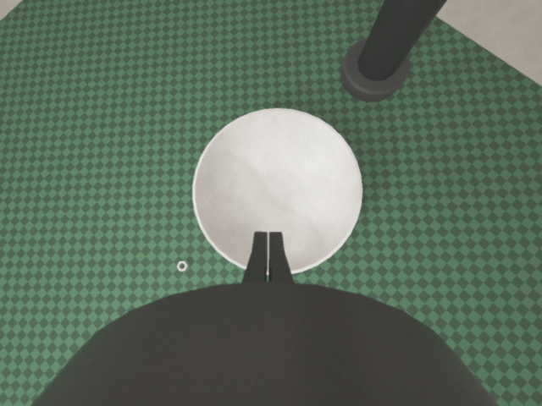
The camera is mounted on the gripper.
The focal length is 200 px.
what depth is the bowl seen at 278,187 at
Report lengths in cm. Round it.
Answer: 29 centimetres.
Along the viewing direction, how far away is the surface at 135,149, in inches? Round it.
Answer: 12 inches.
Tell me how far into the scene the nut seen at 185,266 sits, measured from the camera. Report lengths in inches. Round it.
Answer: 11 inches.
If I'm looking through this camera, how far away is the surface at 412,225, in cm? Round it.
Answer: 27 centimetres.
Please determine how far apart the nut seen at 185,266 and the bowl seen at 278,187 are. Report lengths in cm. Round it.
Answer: 17 centimetres.
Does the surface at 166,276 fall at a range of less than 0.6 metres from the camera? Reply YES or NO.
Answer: YES.
